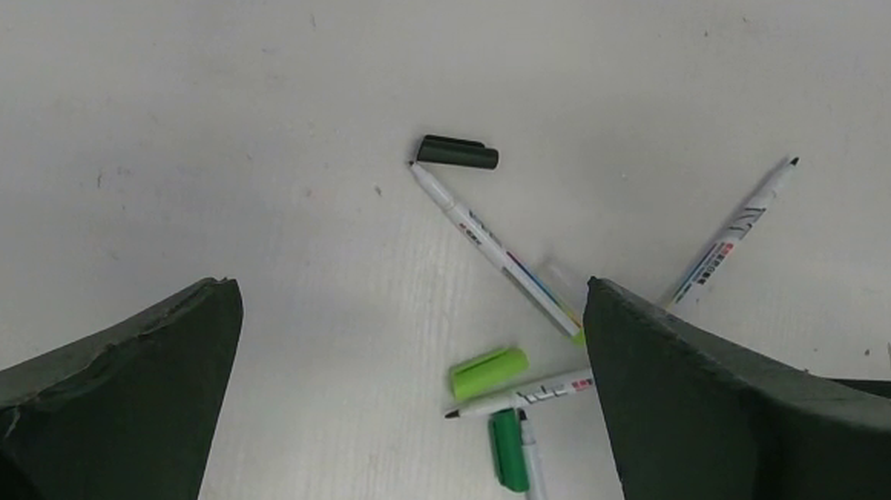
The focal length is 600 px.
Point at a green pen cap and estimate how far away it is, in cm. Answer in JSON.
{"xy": [477, 375], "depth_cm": 30.2}
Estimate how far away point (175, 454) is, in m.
0.11
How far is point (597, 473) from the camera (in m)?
0.32
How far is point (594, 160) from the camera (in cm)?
32.6
